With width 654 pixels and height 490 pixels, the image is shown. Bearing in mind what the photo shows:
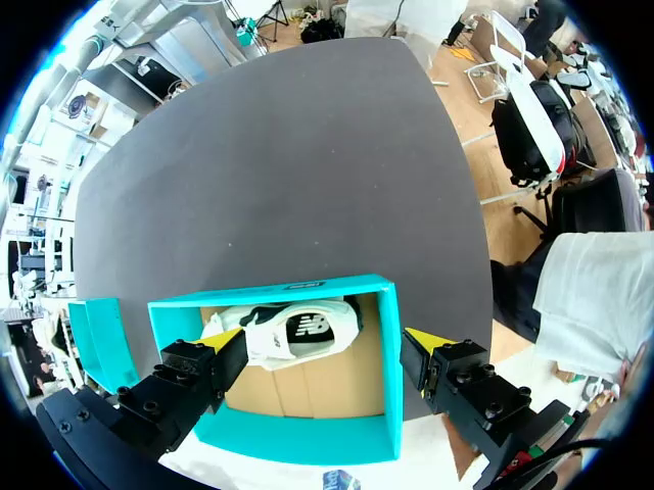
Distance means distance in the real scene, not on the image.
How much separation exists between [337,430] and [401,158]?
1.740 ft

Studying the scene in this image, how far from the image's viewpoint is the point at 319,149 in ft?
1.253

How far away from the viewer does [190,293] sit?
0.402 metres

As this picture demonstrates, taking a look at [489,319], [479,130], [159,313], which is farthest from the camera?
[479,130]

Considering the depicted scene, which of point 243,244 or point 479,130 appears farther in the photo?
point 479,130

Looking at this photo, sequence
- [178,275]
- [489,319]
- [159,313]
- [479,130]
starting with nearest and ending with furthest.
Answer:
[159,313] → [489,319] → [178,275] → [479,130]

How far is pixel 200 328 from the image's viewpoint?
38.2cm

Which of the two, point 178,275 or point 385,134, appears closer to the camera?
point 385,134

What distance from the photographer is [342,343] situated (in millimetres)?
249

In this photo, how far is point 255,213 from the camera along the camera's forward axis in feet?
1.280

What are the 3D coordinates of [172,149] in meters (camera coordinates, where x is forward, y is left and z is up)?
(0.435, 0.418, 0.276)

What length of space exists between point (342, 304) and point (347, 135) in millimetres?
312

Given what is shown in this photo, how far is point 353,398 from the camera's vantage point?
13.51 inches

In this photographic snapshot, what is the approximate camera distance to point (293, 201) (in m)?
0.382

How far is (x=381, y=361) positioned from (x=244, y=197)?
40.4 cm

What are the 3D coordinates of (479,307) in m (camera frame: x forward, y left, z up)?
(0.330, -0.301, -0.112)

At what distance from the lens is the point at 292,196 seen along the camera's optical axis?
1.256ft

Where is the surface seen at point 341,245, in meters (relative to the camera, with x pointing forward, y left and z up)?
(0.368, -0.029, 0.008)

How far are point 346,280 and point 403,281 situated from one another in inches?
4.24

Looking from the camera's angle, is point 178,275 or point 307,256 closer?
point 307,256

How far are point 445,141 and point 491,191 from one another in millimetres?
1037

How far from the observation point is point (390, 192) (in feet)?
1.188

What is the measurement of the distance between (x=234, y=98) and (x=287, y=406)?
0.733m
